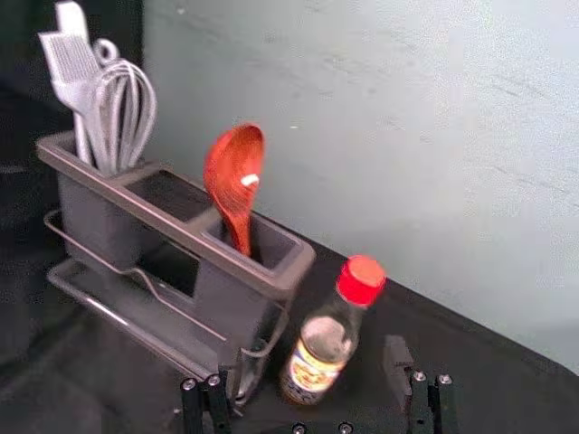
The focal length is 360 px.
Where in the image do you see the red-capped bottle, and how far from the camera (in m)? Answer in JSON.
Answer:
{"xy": [324, 347], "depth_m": 0.288}

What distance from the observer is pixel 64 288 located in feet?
1.147

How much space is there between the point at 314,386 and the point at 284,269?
129 millimetres

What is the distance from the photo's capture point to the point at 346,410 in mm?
354

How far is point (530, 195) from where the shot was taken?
69.1cm

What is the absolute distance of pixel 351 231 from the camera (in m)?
0.884

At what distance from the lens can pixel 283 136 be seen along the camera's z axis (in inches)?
32.82

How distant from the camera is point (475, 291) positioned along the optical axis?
83.4cm

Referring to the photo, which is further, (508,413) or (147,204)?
(508,413)

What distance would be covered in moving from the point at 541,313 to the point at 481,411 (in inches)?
20.81

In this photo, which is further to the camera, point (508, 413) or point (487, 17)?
point (487, 17)

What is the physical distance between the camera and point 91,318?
13.70 inches

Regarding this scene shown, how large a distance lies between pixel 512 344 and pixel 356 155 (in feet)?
1.513

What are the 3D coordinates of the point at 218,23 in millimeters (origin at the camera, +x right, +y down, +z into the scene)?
(-153, -420, 766)

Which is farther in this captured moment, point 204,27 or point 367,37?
point 204,27

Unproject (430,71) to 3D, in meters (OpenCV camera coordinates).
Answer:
(0.263, -0.272, 0.659)

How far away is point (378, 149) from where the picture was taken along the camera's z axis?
2.506ft

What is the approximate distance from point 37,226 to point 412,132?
65.5 centimetres
